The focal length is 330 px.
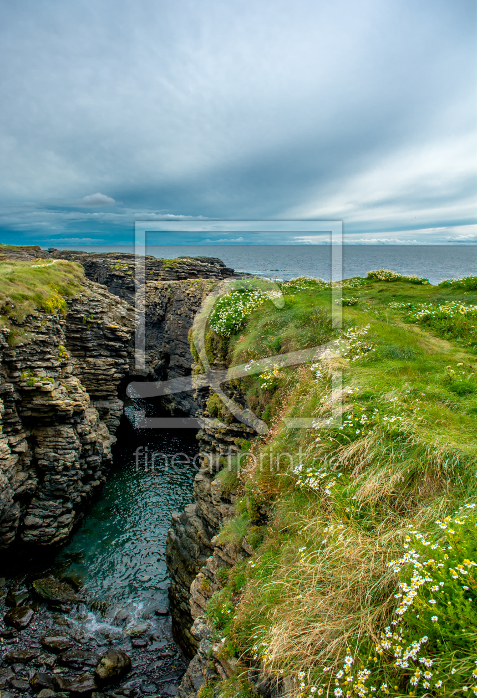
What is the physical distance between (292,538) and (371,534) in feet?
5.26

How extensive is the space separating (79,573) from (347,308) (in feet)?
64.7

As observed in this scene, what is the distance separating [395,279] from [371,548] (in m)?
19.6

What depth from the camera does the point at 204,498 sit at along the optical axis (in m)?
14.0

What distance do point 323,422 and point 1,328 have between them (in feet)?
56.5

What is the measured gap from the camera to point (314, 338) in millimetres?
11562

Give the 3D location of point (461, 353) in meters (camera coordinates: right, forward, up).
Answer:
(6.70, 10.02, -0.13)

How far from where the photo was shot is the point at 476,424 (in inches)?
249

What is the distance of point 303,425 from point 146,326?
1353 inches

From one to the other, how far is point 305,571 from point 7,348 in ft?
58.7

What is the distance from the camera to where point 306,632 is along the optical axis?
4.25 metres

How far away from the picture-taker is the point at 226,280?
23.1 meters

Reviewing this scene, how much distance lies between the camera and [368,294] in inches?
719

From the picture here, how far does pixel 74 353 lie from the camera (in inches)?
998

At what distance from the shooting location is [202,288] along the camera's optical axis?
33.4 metres

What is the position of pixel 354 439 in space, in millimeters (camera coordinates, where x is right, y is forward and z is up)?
(2277, 6523, -1777)

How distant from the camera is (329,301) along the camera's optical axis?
589 inches

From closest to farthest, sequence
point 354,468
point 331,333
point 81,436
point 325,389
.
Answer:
point 354,468, point 325,389, point 331,333, point 81,436

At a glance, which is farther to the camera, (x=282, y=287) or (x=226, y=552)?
(x=282, y=287)

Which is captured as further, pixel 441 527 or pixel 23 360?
pixel 23 360

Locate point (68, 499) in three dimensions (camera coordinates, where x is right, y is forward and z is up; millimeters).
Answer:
(-10044, 19672, -8930)

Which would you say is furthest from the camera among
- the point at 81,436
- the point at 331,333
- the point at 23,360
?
the point at 81,436

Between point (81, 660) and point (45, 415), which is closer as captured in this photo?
point (81, 660)
